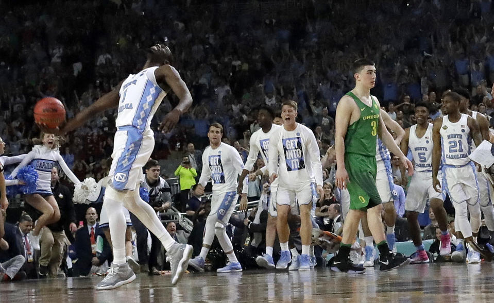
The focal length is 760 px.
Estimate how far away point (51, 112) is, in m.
7.15
